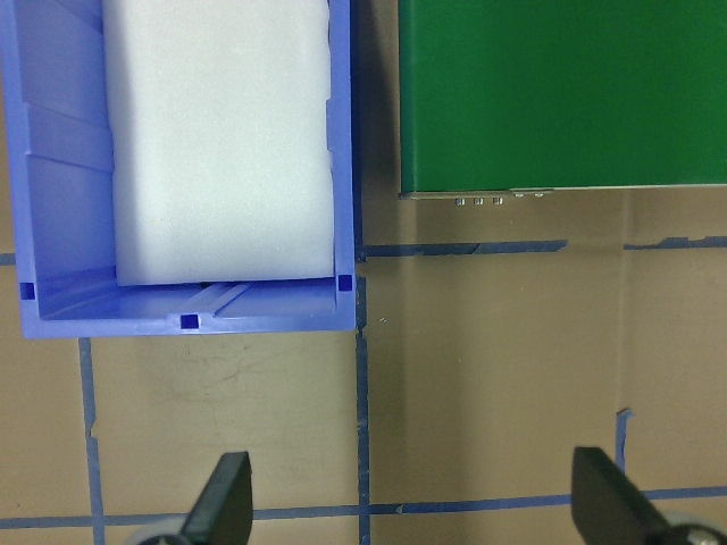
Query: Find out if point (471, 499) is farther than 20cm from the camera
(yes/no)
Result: Yes
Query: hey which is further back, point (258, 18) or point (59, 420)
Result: Point (59, 420)
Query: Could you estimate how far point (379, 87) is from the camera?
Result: 43.8cm
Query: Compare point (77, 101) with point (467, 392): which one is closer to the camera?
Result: Point (77, 101)
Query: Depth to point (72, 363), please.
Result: 45.8cm
